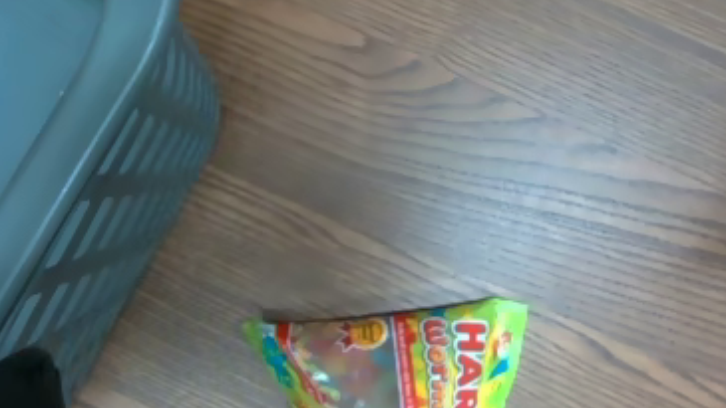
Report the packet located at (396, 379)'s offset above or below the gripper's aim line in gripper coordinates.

216 mm down.

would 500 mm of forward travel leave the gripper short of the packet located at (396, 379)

No.

